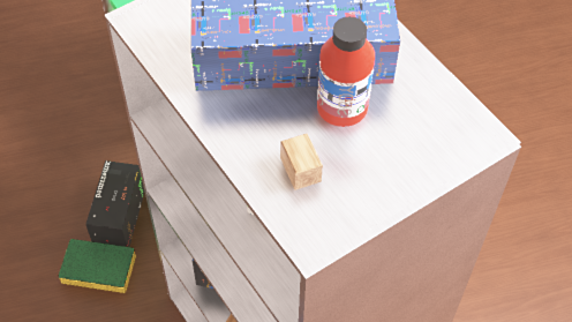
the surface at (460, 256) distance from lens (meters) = 1.02
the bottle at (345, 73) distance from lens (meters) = 0.82
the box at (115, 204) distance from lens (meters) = 1.55
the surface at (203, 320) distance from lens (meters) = 1.51
